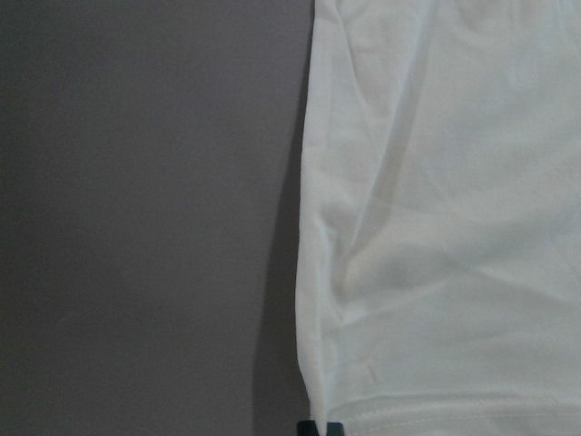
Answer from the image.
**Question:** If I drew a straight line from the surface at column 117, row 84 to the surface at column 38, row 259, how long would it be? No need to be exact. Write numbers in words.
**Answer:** Seven centimetres

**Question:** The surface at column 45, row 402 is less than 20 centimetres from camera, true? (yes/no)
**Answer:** Yes

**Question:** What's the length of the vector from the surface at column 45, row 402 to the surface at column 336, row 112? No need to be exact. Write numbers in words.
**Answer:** Sixteen centimetres

